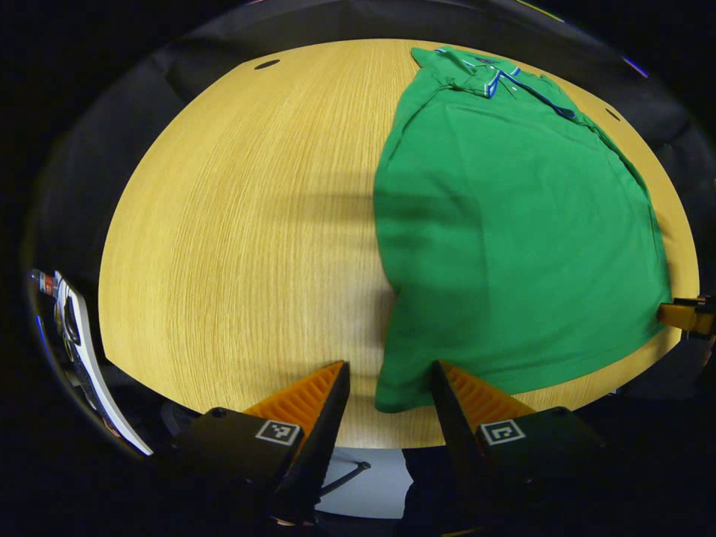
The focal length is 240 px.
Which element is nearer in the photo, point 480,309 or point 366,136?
point 480,309

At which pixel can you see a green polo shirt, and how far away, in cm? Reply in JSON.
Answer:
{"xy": [516, 224], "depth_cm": 13.4}

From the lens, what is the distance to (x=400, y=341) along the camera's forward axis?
0.127 m

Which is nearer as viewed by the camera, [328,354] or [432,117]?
[328,354]

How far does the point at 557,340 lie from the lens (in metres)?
0.112

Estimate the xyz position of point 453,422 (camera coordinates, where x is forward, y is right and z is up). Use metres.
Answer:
(0.079, 0.040, -0.079)

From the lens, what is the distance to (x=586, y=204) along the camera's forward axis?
0.130 meters

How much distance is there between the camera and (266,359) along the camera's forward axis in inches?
5.18

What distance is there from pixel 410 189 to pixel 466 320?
100mm

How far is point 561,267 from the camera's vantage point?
12.3cm

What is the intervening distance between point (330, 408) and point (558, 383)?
0.157 meters

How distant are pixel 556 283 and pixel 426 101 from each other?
0.708 ft

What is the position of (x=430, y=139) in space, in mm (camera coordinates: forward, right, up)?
(156, 53, 116)

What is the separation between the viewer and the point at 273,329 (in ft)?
0.444

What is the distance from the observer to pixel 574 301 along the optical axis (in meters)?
0.116

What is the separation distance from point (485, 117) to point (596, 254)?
0.578ft

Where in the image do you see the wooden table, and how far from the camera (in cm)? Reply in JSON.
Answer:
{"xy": [240, 224], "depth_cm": 15.5}

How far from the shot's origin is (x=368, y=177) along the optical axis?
0.154 meters

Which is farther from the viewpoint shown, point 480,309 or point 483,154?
point 483,154
